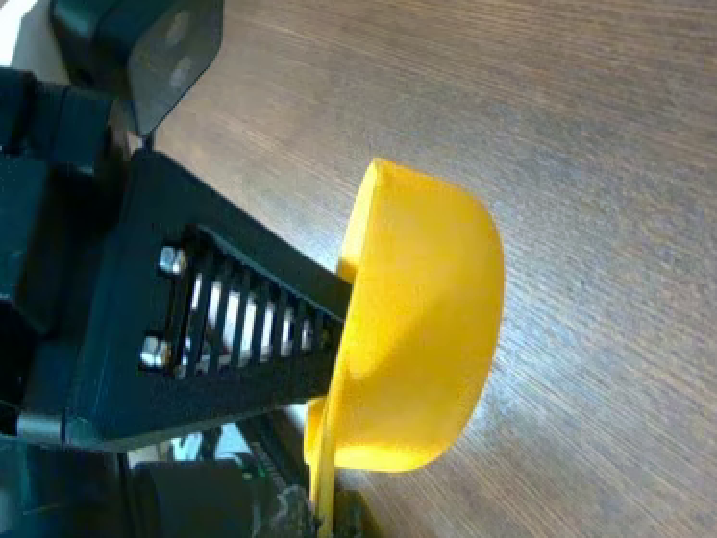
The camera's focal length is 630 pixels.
| nearer item, the point at (296, 231) vs the point at (131, 479) | point at (131, 479) |
| nearer item, the point at (681, 469) vs the point at (241, 296) | point at (241, 296) |
| nearer item, the point at (316, 350) vs the point at (560, 29) | point at (316, 350) |
| real distance the point at (316, 350) to the point at (241, 296) (cm) | 2.2 |
| estimated depth of the point at (337, 56) (cm) | 38.4 |
| direct distance the point at (560, 29)–the point at (131, 479) (cm) | 26.9 |
